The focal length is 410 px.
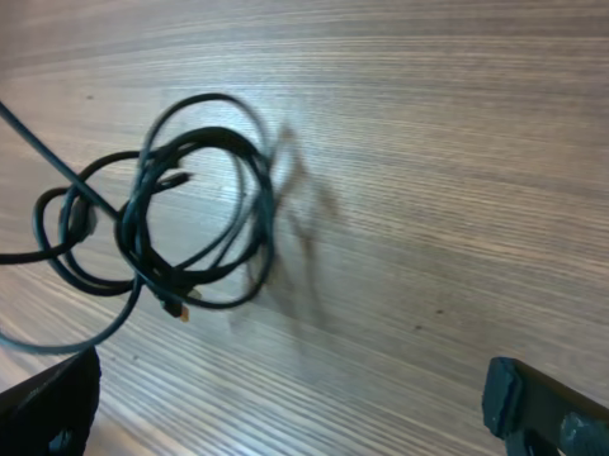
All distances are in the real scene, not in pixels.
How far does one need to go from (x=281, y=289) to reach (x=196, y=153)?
158mm

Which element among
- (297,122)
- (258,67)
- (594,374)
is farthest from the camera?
(258,67)

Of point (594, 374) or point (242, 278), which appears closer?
point (594, 374)

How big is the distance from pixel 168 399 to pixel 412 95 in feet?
1.096

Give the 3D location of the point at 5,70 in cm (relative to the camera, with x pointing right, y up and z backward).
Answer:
(-42.2, 22.3, -56.8)

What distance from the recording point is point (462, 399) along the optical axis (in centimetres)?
26.7

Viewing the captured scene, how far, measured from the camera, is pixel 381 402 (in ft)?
0.949

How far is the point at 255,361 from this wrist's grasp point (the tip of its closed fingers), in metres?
0.256

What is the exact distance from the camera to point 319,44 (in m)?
0.344

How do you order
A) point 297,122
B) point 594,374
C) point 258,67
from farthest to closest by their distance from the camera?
point 258,67 > point 297,122 > point 594,374

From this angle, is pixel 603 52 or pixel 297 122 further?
pixel 297 122

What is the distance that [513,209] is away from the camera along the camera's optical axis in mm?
266

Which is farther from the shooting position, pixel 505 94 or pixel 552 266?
pixel 505 94

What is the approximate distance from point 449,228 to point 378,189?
5.9cm

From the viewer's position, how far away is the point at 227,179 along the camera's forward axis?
1.216ft

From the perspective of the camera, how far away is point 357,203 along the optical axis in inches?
12.34

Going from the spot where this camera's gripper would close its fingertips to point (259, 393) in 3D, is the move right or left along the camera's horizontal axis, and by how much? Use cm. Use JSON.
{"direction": "left", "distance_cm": 3.5}

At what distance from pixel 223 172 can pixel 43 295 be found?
281mm

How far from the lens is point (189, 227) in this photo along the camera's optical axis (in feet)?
1.260

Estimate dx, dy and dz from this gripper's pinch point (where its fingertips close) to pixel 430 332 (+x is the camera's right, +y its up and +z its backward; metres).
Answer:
(0.087, -0.036, -0.185)

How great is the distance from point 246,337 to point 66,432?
266 mm

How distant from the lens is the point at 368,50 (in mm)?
324

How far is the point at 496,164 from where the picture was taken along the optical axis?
27.3 cm

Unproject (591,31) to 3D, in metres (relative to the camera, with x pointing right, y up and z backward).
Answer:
(0.180, 0.123, -0.257)

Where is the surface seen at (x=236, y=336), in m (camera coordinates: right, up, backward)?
(-0.058, -0.092, -0.348)

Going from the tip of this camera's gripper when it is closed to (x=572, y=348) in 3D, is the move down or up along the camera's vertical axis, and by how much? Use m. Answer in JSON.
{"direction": "down", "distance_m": 0.037}

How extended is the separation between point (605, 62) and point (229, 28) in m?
0.306
